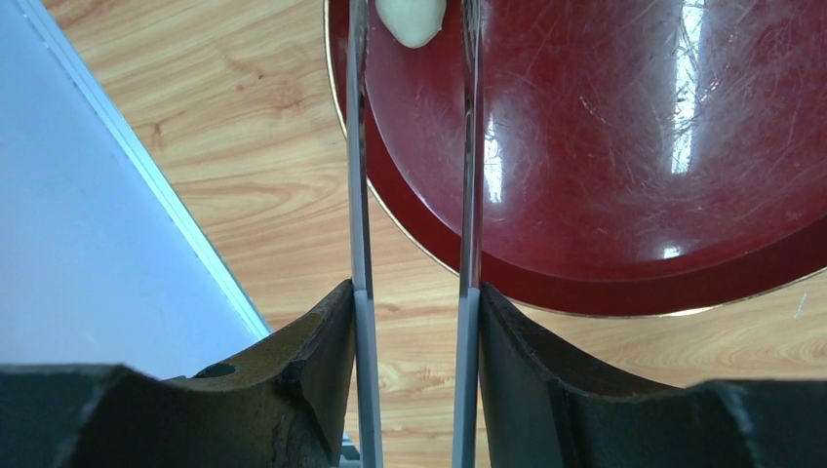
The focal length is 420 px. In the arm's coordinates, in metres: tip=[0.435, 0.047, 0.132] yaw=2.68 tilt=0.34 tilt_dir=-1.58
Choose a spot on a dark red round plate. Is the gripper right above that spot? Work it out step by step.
Dark red round plate: at (655, 209)
Where the gripper would land: (448, 160)
Error right in the image ≈ 0.122 m
Error up in the image ≈ -0.020 m
Image right, in the arm's axes = (cos(yaw), sin(yaw)) = (cos(2.68), sin(2.68)) = (-0.895, 0.445)
Image up, in the arm's axes = (-sin(yaw), cos(yaw)) = (-0.445, -0.895)
Move = error right × image right + error up × image up = 0.122 × (-0.895, 0.445) + (-0.020) × (-0.445, -0.895) = (-0.100, 0.072) m
Target = tip + move = (0.435, 0.047) + (-0.100, 0.072) = (0.335, 0.119) m
Distance to move = √((-0.100)² + 0.072²) = 0.123 m
Lined up (within 0.02 m)? 0.123 ≥ 0.02, so no
